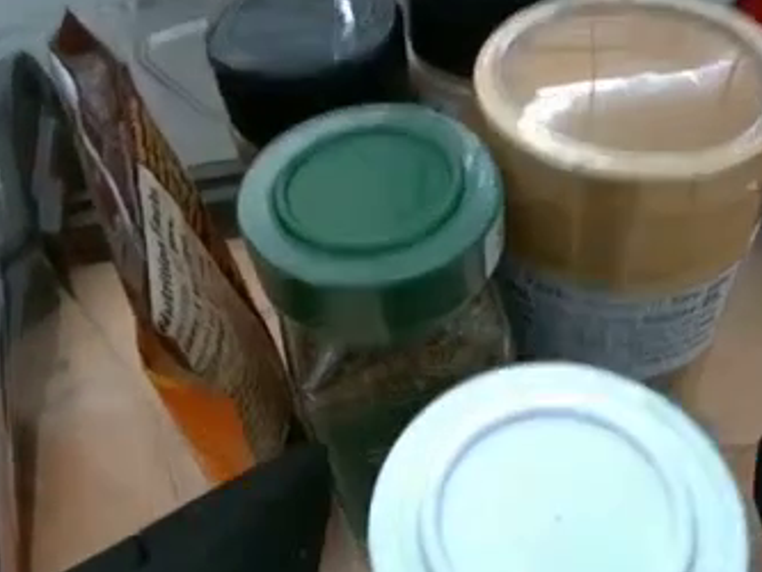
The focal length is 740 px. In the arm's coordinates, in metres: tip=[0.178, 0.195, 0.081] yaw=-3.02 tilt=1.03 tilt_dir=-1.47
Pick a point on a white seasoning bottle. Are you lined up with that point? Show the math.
White seasoning bottle: at (561, 513)
Where the gripper would land if lowered straight down: (536, 462)
Offset right in the picture ≈ 0.000 m
Offset up in the picture ≈ -0.016 m
Picture right, in the arm's axes = (cos(yaw), sin(yaw)) = (cos(-3.02), sin(-3.02)) = (-0.993, -0.121)
Picture up, in the arm's axes = (-sin(yaw), cos(yaw)) = (0.121, -0.993)
Move = offset right * picture right + offset up * picture up = 0.000 * (-0.993, -0.121) + (-0.016) * (0.121, -0.993) = (-0.002, 0.016) m
Target = tip + move = (0.178, 0.195) + (-0.002, 0.016) = (0.176, 0.211) m
Length of the move = sqrt((-0.002)^2 + 0.016^2) = 0.016 m
Lined up (within 0.02 m)? 0.016 < 0.02, so yes
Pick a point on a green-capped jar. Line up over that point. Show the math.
Green-capped jar: at (369, 200)
Where the gripper would land if lowered straight down: (536, 462)
Offset right in the picture ≈ -0.027 m
Offset up in the picture ≈ 0.037 m
Picture right, in the arm's axes = (cos(yaw), sin(yaw)) = (cos(-3.02), sin(-3.02)) = (-0.993, -0.121)
Picture up, in the arm's axes = (-sin(yaw), cos(yaw)) = (0.121, -0.993)
Move = offset right * picture right + offset up * picture up = -0.027 * (-0.993, -0.121) + 0.037 * (0.121, -0.993) = (0.031, -0.033) m
Target = tip + move = (0.178, 0.195) + (0.031, -0.033) = (0.209, 0.162) m
Length of the move = sqrt(0.031^2 + (-0.033)^2) = 0.045 m
Lined up before moving (within 0.02 m)? 0.045 >= 0.02, so no
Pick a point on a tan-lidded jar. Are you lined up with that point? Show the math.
Tan-lidded jar: at (641, 88)
Where the gripper would land if lowered straight down: (536, 462)
Offset right in the picture ≈ 0.019 m
Offset up in the picture ≈ 0.060 m
Picture right, in the arm's axes = (cos(yaw), sin(yaw)) = (cos(-3.02), sin(-3.02)) = (-0.993, -0.121)
Picture up, in the arm's axes = (-sin(yaw), cos(yaw)) = (0.121, -0.993)
Move = offset right * picture right + offset up * picture up = 0.019 * (-0.993, -0.121) + 0.060 * (0.121, -0.993) = (-0.012, -0.062) m
Target = tip + move = (0.178, 0.195) + (-0.012, -0.062) = (0.166, 0.133) m
Length of the move = sqrt((-0.012)^2 + (-0.062)^2) = 0.063 m
Lined up (within 0.02 m)? 0.063 >= 0.02, so no
